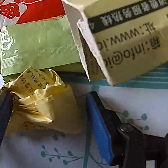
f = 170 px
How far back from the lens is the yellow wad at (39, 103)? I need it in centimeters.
10.3

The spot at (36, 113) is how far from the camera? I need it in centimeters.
10.8

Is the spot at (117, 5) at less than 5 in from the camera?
Yes.

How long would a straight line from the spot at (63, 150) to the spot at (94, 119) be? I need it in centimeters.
4.7

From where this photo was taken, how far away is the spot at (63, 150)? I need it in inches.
5.2

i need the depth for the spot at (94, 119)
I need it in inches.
4.2

